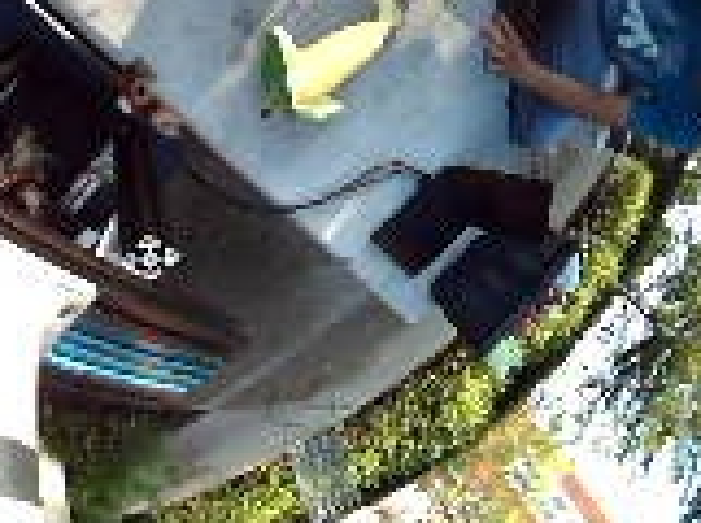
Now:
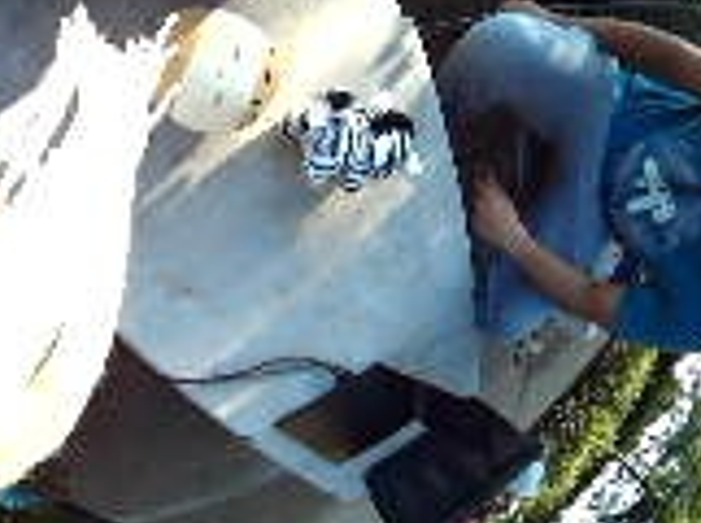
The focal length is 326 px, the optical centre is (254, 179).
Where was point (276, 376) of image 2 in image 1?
[374, 186]
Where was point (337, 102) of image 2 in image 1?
out of view
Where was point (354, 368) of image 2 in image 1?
[432, 171]
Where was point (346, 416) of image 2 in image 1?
[422, 224]
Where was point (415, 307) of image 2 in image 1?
[471, 110]
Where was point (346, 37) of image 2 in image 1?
out of view
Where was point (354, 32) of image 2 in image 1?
out of view
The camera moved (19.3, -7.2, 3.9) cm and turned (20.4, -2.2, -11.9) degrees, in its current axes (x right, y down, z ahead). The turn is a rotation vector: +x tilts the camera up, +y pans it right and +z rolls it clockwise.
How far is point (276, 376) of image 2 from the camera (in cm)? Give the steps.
Same point in image 1: (374, 186)
Lens distortion: too large to triangulate
Estimated depth: about 53.7 cm
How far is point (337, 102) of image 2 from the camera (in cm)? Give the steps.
Same point in image 1: out of view, so can't triangulate
Estimated depth: about 32.4 cm
